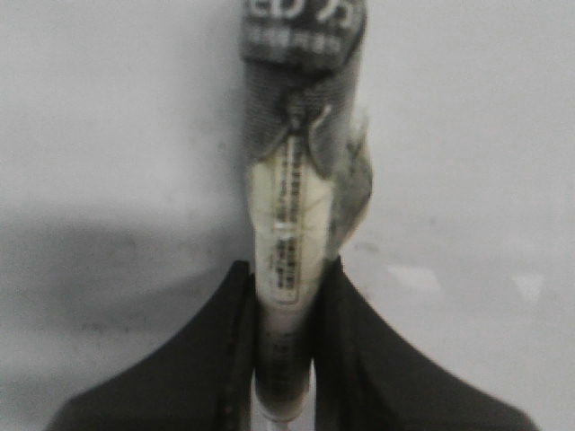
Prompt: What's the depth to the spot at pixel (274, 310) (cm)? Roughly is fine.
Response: I'd say 11 centimetres.

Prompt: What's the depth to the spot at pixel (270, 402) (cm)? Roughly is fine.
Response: I'd say 12 centimetres.

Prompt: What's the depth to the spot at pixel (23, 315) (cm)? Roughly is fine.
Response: I'd say 15 centimetres.

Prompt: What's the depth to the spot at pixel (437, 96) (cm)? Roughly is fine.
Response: I'd say 10 centimetres.

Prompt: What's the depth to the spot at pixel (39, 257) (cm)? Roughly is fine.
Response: I'd say 14 centimetres.

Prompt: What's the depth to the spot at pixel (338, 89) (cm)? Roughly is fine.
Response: I'd say 8 centimetres.

